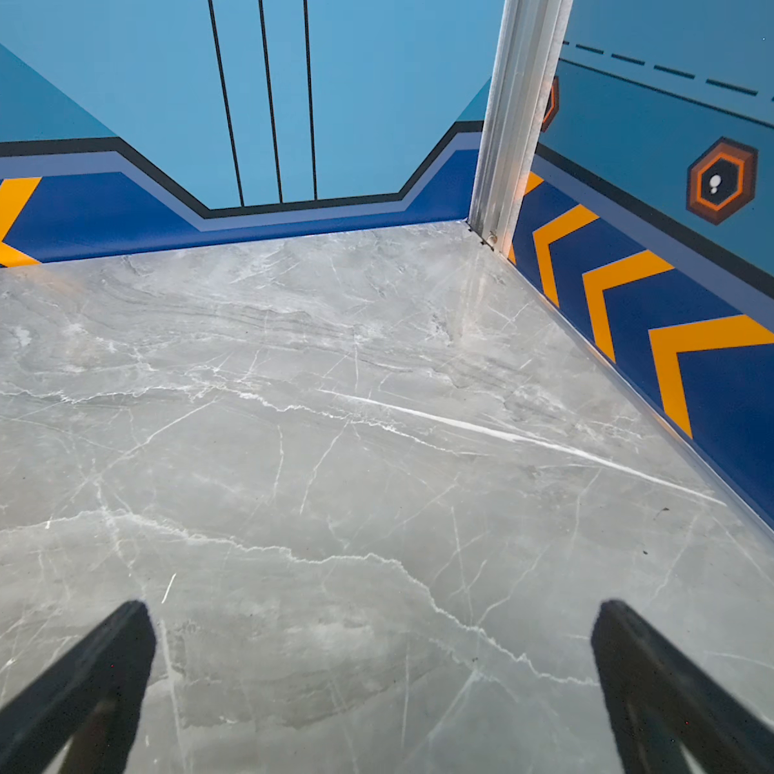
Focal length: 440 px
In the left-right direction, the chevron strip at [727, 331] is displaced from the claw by 0.233 metres to the right.
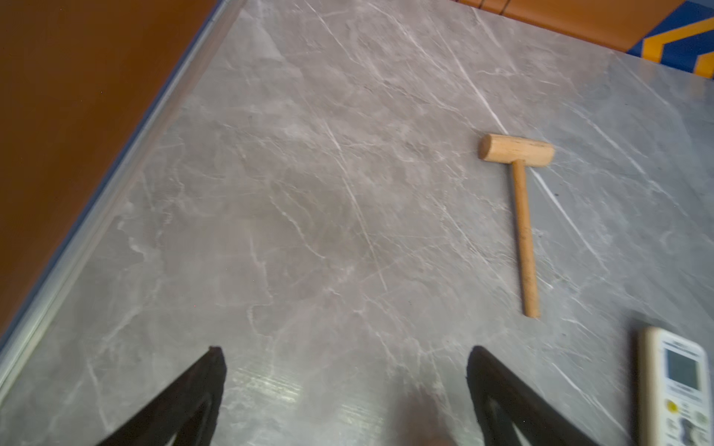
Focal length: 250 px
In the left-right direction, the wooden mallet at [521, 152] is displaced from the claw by 0.193 metres to the right.
